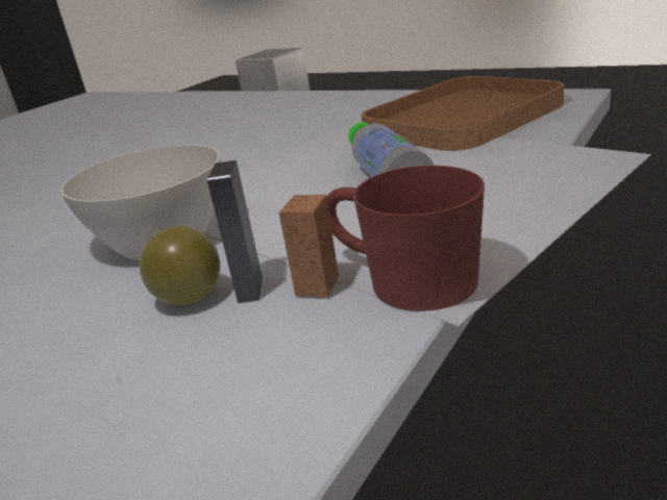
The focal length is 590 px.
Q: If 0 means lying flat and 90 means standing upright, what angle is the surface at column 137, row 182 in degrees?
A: 69°
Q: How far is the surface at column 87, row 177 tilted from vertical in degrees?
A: 9°
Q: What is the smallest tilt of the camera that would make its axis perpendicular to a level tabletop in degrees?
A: 63°
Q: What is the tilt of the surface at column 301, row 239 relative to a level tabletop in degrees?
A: 90°
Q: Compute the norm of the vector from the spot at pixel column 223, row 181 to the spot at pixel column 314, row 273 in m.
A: 0.09 metres
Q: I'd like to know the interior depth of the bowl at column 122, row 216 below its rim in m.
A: 0.06 metres
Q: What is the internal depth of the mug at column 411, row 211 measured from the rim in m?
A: 0.07 metres
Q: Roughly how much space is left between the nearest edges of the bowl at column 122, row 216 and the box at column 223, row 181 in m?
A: 0.06 metres
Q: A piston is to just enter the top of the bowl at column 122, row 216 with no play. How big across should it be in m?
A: 0.13 metres
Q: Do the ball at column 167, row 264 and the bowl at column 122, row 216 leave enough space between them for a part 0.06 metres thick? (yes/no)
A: No
